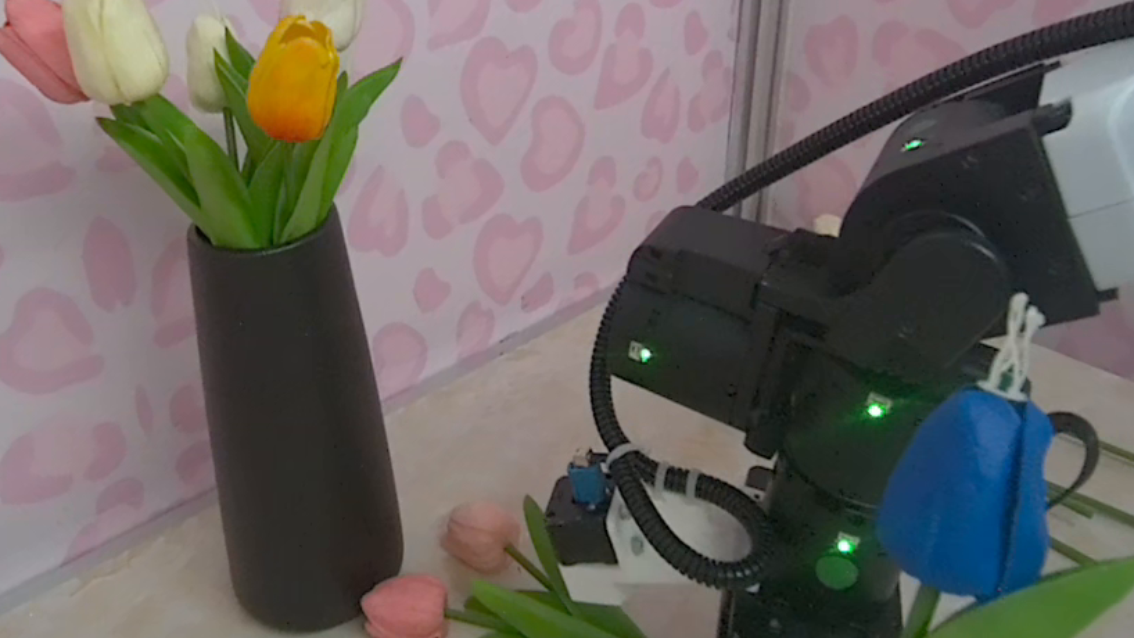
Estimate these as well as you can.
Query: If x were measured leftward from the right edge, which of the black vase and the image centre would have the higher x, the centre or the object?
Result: the object
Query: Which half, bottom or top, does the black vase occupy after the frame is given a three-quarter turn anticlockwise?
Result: top
